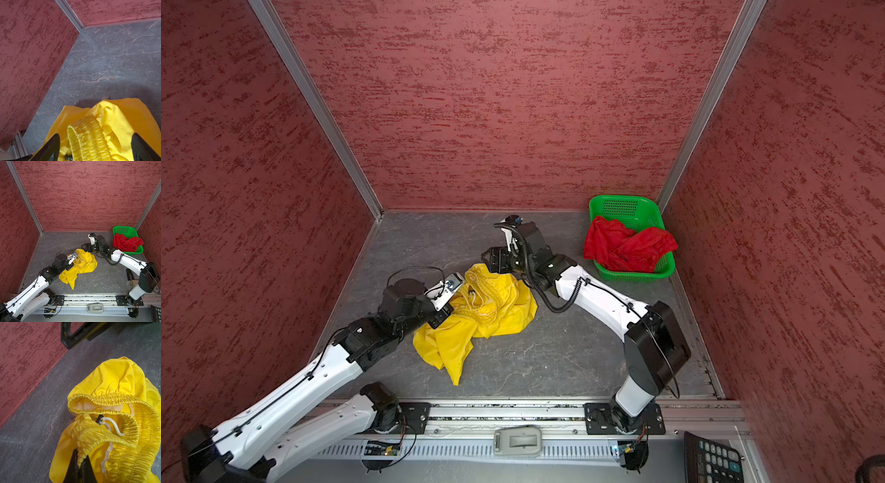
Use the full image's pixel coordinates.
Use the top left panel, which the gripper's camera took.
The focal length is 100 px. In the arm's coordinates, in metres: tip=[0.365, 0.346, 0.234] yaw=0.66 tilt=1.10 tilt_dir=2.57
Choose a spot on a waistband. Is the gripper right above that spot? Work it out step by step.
Waistband: pixel (89, 134)
Where the gripper would land: (124, 141)
Offset right in the picture: about -0.053 m
Offset up in the picture: about 0.011 m
Picture right, in the arm's axes = (cos(yaw), sin(yaw)) = (cos(0.66), sin(0.66)) = (0.790, 0.613)
Picture up, in the arm's axes = (-sin(yaw), cos(yaw)) = (-0.613, 0.790)
Move = offset right * picture right + offset up * picture up = -0.053 * (0.790, 0.613) + 0.011 * (-0.613, 0.790) = (-0.049, -0.024) m
Target = tip + move = (0.365, 0.346) + (-0.049, -0.024) = (0.316, 0.322) m
Length of the move = sqrt((-0.049)^2 + (-0.024)^2) = 0.055 m
Lined up (within 0.02 m)? 0.055 >= 0.02, so no
